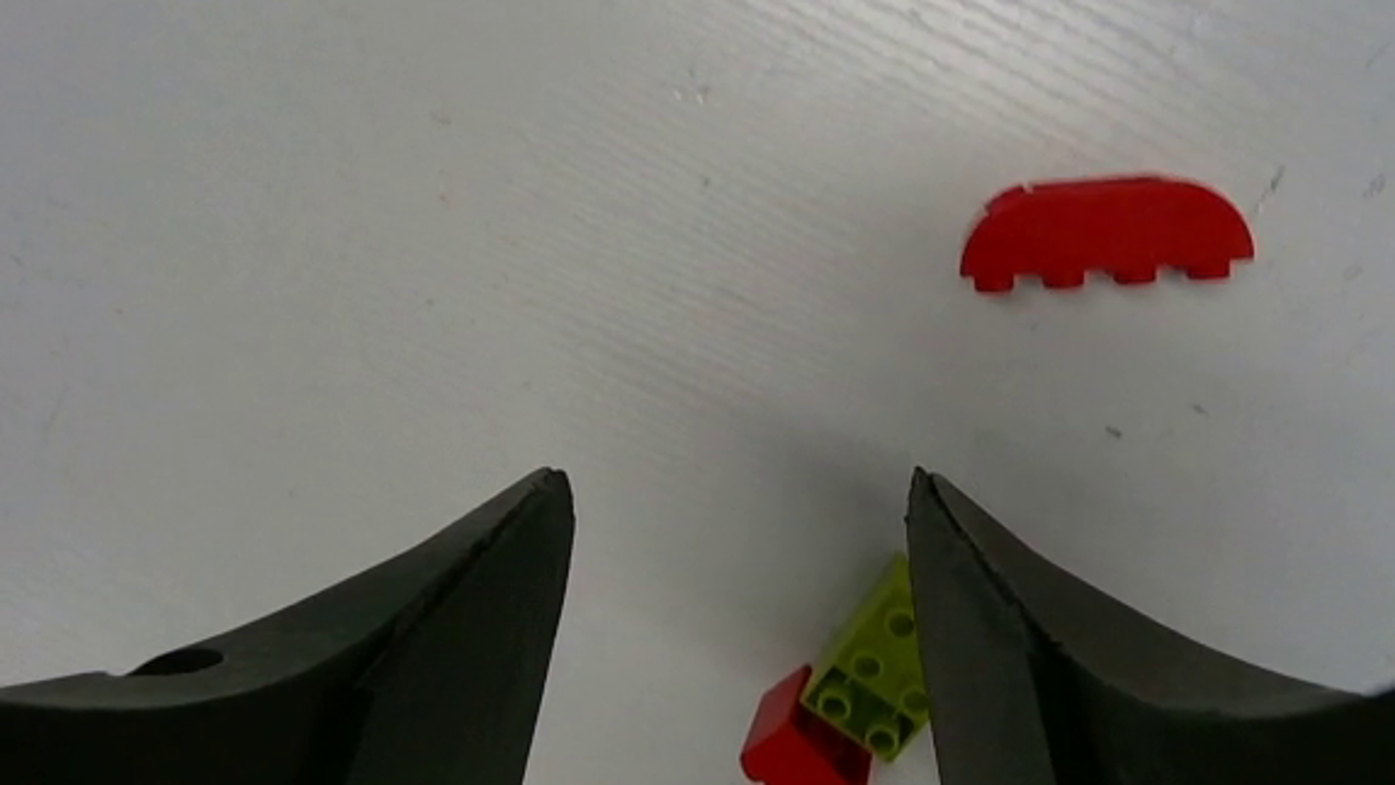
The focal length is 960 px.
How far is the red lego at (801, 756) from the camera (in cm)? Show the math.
Physical size ≈ 2.5 cm
Edge pixels: (761, 784), (838, 732)
Size in the image = √((838 − 761)² + (784 − 732)²) = 93 px
Depth = focal length × physical size ÷ size in the image = 960 × 2.5 ÷ 93 = 25.8 cm
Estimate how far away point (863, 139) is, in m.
0.245
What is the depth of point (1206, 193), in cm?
20.7
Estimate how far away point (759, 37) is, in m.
0.244
